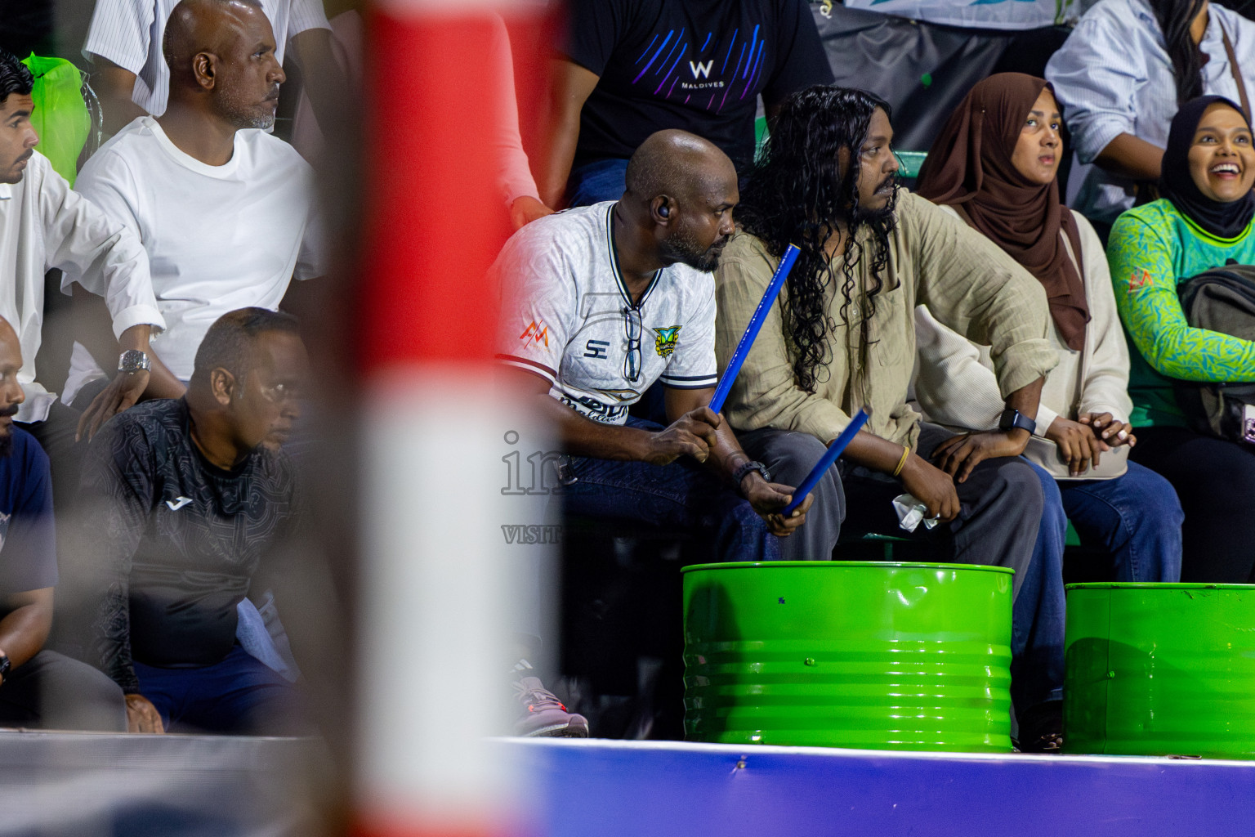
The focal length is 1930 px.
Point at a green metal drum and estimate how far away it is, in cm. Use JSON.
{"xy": [847, 654], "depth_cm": 311.1}
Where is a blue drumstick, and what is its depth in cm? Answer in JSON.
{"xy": [753, 328], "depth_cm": 371.8}
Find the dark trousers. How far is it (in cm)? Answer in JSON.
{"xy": [957, 541], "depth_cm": 396.1}
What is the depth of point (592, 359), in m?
3.78
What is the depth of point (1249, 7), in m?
5.01
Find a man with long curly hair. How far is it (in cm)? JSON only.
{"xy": [876, 353], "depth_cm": 407.7}
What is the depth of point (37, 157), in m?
3.47
